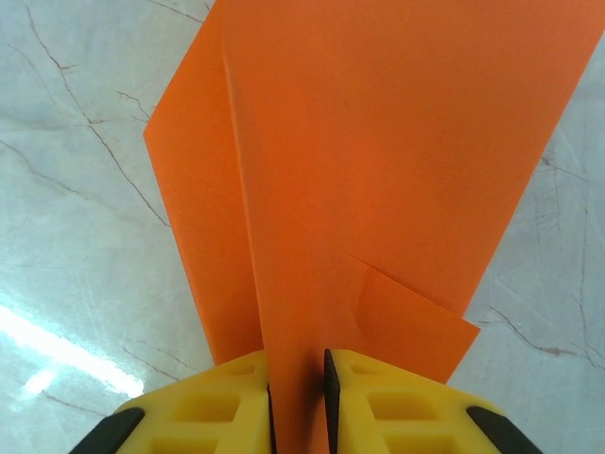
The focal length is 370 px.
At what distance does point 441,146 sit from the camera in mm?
99

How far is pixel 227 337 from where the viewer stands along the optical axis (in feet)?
0.303

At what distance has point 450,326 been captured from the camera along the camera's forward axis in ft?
0.326

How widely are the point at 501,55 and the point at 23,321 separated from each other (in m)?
0.140

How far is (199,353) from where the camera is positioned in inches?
3.65

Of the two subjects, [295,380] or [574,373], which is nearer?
[295,380]

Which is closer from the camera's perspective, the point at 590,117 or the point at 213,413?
the point at 213,413

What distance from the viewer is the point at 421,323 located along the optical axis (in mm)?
98

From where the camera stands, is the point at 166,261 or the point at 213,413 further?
the point at 166,261

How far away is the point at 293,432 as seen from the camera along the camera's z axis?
0.079 m

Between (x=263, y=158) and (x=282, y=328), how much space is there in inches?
1.63

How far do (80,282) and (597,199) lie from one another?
0.142m

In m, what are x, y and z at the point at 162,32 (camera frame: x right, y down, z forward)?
(-0.034, -0.049, 0.092)

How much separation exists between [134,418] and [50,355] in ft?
0.139

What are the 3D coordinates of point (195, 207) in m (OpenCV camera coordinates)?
(-0.025, -0.005, 0.092)

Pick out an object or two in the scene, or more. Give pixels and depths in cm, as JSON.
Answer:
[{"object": "sheet", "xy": [378, 142], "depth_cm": 9.7}]

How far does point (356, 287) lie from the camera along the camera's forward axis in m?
0.097

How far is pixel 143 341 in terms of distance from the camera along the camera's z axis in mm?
91
